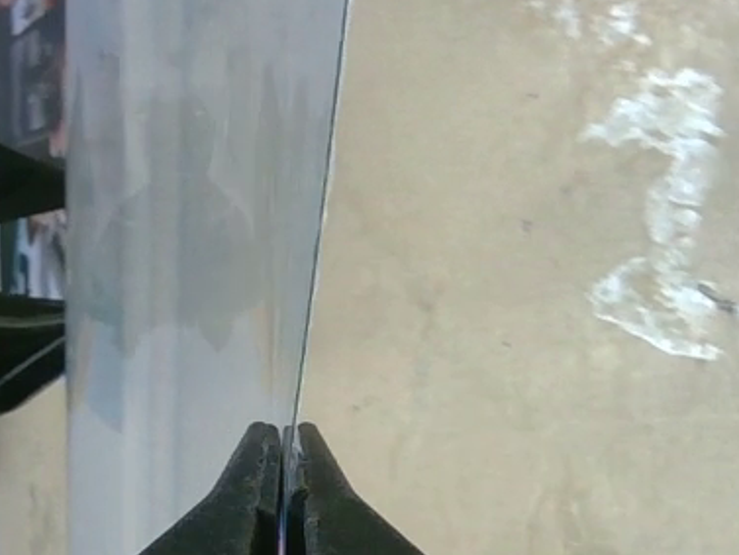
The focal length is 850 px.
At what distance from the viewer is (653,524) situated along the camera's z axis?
0.190m

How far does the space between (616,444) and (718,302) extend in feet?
0.134

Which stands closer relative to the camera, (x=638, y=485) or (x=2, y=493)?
(x=638, y=485)

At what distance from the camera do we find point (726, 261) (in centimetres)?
17.5

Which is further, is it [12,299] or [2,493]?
[2,493]

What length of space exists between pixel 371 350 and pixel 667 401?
0.105 meters

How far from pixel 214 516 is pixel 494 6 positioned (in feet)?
0.541

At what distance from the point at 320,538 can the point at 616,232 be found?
12.7cm

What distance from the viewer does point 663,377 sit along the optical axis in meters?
0.187

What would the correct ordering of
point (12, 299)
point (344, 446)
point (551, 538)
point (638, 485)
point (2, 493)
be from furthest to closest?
point (2, 493) → point (12, 299) → point (344, 446) → point (551, 538) → point (638, 485)

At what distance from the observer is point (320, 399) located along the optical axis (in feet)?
0.963

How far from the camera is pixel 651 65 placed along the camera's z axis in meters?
0.187

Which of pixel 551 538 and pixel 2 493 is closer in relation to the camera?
pixel 551 538

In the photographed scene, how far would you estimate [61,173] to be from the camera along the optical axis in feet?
1.360

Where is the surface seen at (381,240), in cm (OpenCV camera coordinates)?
(0.3, -1.1, 26.2)

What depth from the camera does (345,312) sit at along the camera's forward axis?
0.279 m

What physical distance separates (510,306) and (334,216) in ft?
0.266

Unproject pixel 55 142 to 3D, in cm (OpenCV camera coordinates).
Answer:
(-18.8, -8.1, 50.2)

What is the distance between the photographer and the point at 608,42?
0.640ft

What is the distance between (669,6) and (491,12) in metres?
0.051

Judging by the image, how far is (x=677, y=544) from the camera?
185mm

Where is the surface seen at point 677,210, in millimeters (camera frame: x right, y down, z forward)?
(63, -13, 184)

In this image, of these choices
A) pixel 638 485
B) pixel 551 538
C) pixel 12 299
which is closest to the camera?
pixel 638 485
